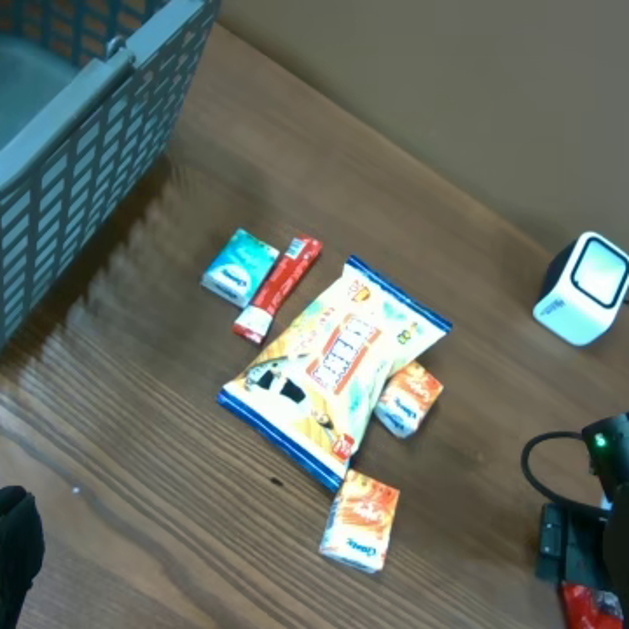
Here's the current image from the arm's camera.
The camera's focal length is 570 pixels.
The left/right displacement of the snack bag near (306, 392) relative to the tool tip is 1.6 cm to the left.
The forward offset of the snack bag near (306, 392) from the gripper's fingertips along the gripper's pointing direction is 38.0 cm.
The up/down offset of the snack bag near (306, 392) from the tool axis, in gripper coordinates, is 22.9 cm down.
